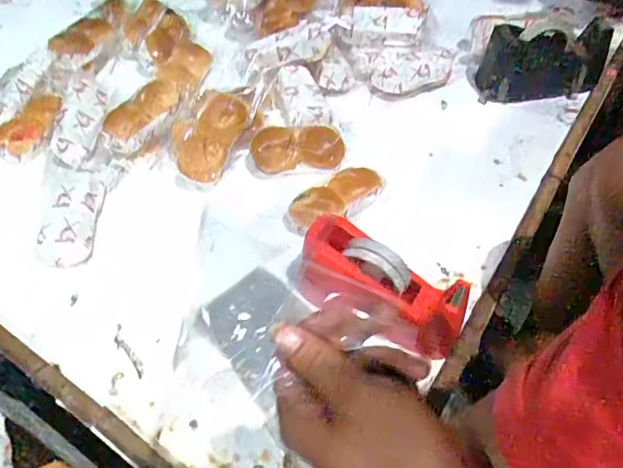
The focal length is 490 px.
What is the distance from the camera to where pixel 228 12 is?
1035 mm

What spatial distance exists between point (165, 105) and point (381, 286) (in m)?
0.457

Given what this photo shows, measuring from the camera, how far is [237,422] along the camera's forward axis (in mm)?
545

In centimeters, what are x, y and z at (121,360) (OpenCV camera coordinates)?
(-22.3, 14.8, 58.0)

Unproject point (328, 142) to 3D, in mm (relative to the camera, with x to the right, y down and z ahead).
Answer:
(27, -145, 785)

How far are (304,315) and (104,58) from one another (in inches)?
27.54

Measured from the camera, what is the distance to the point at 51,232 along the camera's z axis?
65.4 cm

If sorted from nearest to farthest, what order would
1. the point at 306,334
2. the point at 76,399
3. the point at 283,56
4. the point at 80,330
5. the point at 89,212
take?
the point at 306,334, the point at 76,399, the point at 80,330, the point at 89,212, the point at 283,56

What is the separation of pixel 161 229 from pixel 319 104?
33.2 cm

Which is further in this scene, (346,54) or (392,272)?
(346,54)

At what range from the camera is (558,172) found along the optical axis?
77.1 centimetres

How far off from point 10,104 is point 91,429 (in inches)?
23.78

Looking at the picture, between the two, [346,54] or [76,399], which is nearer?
[76,399]

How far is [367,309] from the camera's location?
1.894 ft

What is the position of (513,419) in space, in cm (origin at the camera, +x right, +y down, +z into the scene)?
(11.5, 10.5, 28.2)

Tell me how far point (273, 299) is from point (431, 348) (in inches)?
7.92

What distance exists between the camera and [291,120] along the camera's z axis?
85.0 cm

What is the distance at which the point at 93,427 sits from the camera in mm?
530

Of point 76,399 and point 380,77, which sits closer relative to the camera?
point 76,399

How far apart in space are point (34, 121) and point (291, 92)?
1.415ft

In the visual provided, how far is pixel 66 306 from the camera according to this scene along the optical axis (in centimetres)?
63.1

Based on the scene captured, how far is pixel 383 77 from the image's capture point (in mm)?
874

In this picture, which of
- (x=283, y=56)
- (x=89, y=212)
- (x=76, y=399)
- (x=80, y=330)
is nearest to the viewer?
(x=76, y=399)
